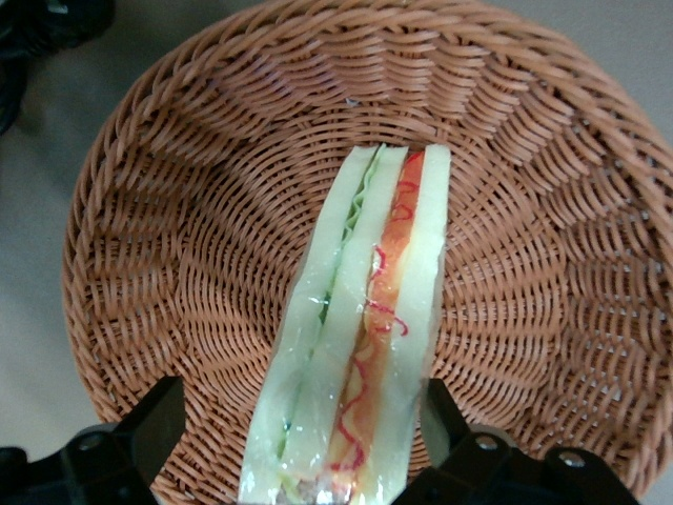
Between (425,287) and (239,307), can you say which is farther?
(239,307)

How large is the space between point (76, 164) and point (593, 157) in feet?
0.909

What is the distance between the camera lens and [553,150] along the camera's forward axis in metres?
0.171

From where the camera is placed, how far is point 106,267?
0.690 ft

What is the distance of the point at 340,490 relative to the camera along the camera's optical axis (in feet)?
0.384

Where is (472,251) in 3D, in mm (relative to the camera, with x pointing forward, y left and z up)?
(204, -67, 3)

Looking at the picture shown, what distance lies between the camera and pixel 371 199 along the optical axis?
0.168 m

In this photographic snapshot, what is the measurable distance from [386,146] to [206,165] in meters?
0.096

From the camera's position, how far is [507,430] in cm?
23.0

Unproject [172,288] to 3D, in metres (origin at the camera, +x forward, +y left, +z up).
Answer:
(0.242, 0.099, -0.018)

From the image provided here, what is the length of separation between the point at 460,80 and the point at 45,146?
9.63 inches

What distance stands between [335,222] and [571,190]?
10.6 centimetres

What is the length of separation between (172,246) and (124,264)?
0.027 metres

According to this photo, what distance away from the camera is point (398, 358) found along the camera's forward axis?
0.133 metres

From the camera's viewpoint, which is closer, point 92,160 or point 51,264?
point 92,160

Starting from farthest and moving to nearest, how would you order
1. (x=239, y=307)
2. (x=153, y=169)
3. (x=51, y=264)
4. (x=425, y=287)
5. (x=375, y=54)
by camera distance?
(x=51, y=264)
(x=239, y=307)
(x=153, y=169)
(x=375, y=54)
(x=425, y=287)

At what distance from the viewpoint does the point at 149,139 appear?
0.620 ft

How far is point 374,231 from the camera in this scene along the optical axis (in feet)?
0.515

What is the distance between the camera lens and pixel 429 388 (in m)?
0.135

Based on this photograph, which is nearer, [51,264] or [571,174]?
[571,174]

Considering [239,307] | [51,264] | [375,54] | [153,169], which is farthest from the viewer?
[51,264]

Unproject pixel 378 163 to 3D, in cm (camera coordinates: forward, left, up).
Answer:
(18.1, -1.7, 4.2)

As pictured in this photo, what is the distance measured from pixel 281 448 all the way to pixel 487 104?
0.508ft
